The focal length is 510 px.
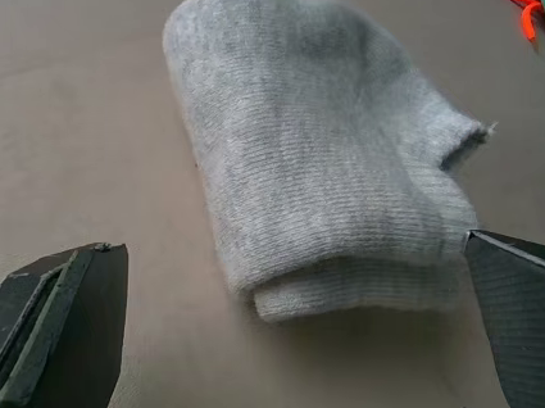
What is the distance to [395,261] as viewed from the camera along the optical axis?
0.408ft

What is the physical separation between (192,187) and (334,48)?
6.6 centimetres

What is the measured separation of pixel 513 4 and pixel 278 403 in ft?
1.105

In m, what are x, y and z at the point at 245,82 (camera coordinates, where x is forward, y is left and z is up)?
(0.140, 0.007, 0.033)

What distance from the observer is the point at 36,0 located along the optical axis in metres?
0.162

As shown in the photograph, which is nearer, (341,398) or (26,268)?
(26,268)

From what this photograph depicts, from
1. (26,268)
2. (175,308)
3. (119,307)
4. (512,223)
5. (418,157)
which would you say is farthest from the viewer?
(512,223)

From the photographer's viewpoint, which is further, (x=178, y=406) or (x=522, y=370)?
(x=178, y=406)

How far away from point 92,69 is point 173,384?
0.100 m

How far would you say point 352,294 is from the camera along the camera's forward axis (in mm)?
122

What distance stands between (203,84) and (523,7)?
305mm

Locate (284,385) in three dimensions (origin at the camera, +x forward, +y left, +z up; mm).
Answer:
(126, -3, -46)

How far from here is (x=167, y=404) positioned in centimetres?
10.9

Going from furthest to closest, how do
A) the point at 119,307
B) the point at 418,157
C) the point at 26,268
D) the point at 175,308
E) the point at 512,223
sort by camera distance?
the point at 512,223, the point at 418,157, the point at 175,308, the point at 119,307, the point at 26,268

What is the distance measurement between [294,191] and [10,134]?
77 millimetres

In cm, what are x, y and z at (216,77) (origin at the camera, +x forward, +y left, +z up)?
(14.2, 1.6, 3.5)

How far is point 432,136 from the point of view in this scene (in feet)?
0.539

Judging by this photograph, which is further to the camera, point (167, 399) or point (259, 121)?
point (259, 121)

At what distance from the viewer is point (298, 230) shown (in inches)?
4.66

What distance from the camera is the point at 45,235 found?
0.392 ft

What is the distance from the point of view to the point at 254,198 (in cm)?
12.5

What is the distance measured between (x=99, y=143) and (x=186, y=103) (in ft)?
0.090

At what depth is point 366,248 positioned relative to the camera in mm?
117
